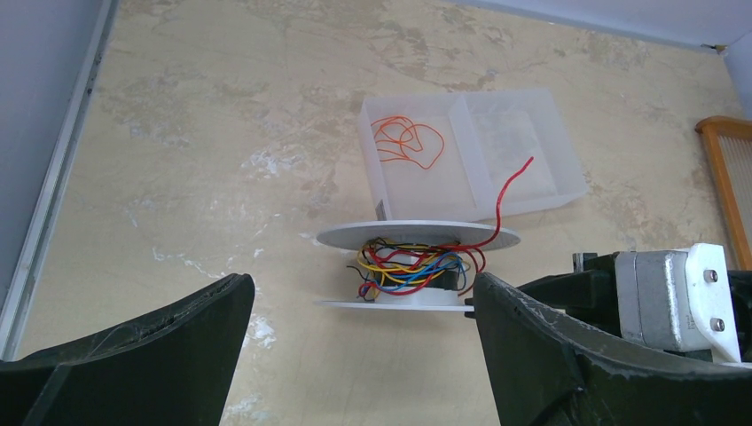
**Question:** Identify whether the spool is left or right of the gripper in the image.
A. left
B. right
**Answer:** B.

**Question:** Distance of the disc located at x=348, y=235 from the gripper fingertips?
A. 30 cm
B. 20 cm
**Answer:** B.

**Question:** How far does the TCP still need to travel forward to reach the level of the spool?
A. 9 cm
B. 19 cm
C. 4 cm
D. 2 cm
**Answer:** A.

